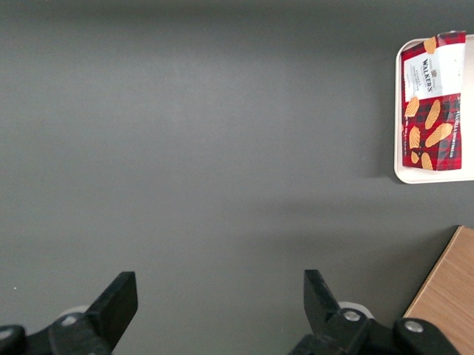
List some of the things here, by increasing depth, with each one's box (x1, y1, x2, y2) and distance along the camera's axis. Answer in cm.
red plaid cookie packet: [401, 31, 466, 170]; 44.7 cm
brown wooden box: [404, 226, 474, 355]; 52.6 cm

